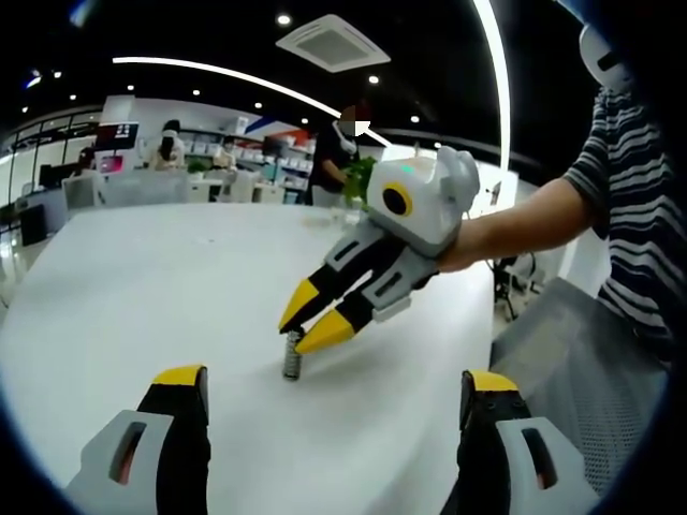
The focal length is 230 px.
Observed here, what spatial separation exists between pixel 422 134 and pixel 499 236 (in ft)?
16.956

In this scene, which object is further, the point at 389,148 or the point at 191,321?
the point at 389,148

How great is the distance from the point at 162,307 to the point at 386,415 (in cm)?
28.9

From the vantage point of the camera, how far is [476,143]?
3530 mm

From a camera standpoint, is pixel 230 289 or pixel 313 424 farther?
pixel 230 289

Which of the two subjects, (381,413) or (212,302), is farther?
(212,302)

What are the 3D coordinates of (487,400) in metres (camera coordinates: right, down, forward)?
(0.059, 0.054, 0.065)

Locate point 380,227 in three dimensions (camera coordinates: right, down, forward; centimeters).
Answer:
(3.7, -3.6, 20.6)

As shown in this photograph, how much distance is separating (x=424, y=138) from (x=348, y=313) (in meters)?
5.486

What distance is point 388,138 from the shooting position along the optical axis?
4.941m

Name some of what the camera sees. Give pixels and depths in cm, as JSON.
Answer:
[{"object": "spring", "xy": [292, 358], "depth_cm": 18.6}]

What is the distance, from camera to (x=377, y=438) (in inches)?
5.80

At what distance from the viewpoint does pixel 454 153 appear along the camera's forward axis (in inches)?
5.59

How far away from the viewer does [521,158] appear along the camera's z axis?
2.907m

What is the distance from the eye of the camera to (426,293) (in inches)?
18.62

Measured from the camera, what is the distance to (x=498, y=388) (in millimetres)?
71

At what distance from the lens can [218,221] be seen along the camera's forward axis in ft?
2.241

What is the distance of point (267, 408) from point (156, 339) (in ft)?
0.475
